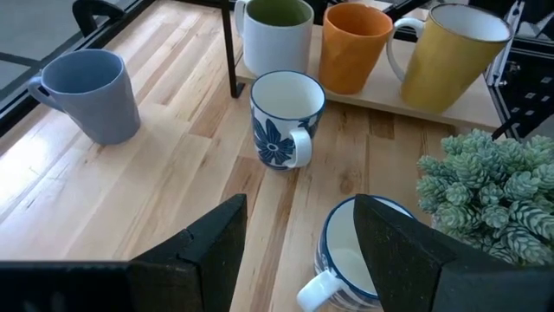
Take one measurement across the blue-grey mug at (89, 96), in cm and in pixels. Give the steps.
Physical size ≈ 9.7 cm
Edges: (73, 120), (119, 56)
Size in pixels = sqrt((119 - 73)^2 + (120 - 56)^2) = 79 px
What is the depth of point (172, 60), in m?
0.52
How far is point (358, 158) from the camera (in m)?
0.41
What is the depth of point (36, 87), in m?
0.34
